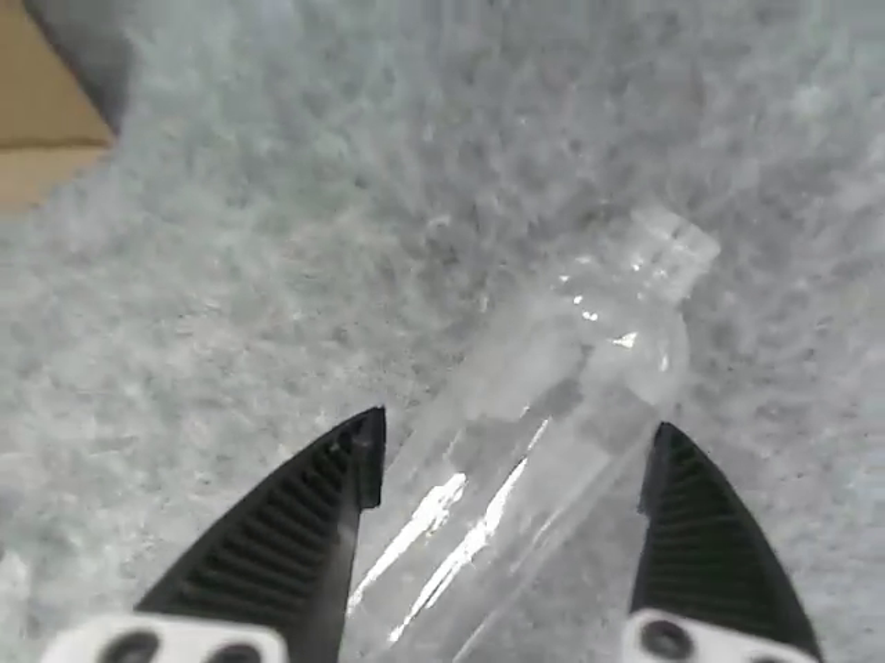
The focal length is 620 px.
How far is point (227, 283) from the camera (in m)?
0.160
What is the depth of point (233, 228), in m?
0.156
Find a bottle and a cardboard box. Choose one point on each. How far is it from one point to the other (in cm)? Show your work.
Bottle: at (567, 386), depth ≈ 16.0 cm
Cardboard box: at (53, 134), depth ≈ 13.1 cm
Difference across the image ≈ 12.6 cm
Depth difference = 16.0 − 13.1 = 2.9 cm
Straight-line distance = √(difference across the image² + depth difference²) = √(12.6² + 2.9²) = 12.9 cm
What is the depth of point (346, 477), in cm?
11.0
